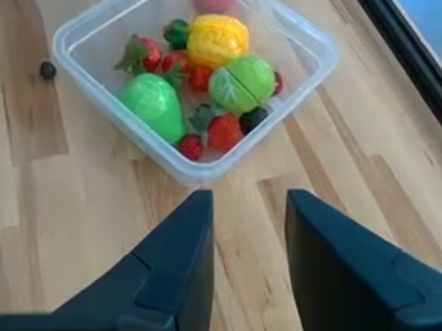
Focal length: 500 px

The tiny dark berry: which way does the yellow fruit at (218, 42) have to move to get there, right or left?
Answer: left
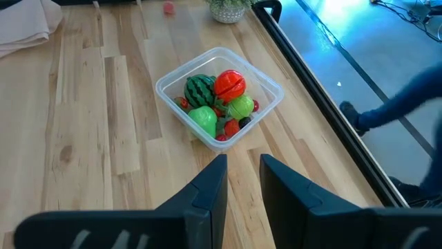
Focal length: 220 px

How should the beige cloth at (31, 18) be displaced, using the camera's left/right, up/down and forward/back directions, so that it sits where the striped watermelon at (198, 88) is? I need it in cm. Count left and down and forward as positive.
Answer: -36.0, 16.1, -7.3
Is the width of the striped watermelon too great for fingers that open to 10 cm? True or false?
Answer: False.
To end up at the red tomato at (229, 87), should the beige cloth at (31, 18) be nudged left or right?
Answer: right
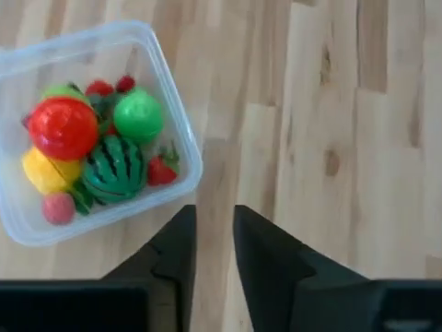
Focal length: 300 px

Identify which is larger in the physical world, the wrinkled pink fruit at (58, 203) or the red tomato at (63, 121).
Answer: red tomato
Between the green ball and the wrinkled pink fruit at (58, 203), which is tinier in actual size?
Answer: wrinkled pink fruit
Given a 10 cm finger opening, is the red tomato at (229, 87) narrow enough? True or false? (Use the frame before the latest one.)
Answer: True.
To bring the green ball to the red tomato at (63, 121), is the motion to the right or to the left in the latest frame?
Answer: left
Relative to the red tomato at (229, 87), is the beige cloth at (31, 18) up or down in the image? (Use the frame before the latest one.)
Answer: up
